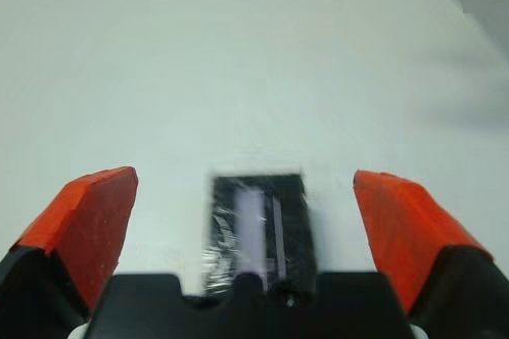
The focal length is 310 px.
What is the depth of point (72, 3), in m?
0.450
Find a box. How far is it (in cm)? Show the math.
Pixel: (259, 227)
Edge pixels: (209, 236), (311, 236)
Apparent span = 311 - 209 = 102 px
True span: about 5.6 cm
Depth = focal length * true span / apparent span = 310 * 5.6 / 102 = 17.0 cm
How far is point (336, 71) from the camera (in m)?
0.308
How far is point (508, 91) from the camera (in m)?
0.275
